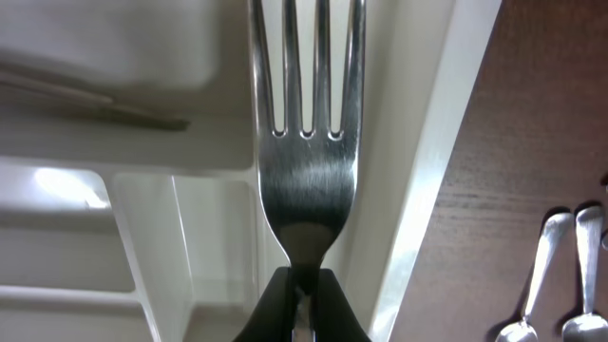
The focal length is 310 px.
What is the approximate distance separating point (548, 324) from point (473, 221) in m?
0.158

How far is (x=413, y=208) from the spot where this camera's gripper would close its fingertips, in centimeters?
9.5

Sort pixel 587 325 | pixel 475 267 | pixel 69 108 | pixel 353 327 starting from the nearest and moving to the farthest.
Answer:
pixel 353 327 < pixel 69 108 < pixel 475 267 < pixel 587 325

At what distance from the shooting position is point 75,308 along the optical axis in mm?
285

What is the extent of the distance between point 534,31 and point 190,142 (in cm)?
20.1

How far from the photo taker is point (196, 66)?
179 mm

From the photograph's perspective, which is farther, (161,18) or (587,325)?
(587,325)

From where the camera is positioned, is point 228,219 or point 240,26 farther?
point 228,219

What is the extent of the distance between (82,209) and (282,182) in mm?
226

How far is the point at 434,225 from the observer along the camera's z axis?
0.765ft

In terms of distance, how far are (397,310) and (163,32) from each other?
0.227 metres

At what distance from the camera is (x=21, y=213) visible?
0.235 m

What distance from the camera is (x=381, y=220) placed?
0.641 ft

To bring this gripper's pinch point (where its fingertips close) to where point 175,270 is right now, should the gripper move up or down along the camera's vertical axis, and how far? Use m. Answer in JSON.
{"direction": "down", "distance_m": 0.043}

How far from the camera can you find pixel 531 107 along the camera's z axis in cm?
18.7

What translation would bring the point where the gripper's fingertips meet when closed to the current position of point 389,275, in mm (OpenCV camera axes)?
(56, 31, 98)

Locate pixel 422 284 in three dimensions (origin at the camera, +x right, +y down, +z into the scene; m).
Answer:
(0.105, 0.099, 0.265)

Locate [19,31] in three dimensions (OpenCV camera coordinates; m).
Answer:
(-0.158, -0.077, 0.171)

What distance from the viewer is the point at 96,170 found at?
0.162m

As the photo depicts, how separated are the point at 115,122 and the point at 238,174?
95 millimetres

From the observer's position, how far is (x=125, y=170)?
0.162 m

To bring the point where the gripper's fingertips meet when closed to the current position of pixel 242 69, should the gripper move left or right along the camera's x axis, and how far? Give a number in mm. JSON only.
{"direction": "left", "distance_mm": 34}

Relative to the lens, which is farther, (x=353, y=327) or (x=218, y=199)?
(x=218, y=199)

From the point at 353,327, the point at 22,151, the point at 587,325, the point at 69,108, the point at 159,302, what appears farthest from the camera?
the point at 587,325

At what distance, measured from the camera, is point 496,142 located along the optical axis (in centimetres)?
19.9

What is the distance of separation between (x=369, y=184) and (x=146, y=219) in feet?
0.482

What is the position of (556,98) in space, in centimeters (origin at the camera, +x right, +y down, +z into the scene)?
(15.4, -4.3, 18.4)
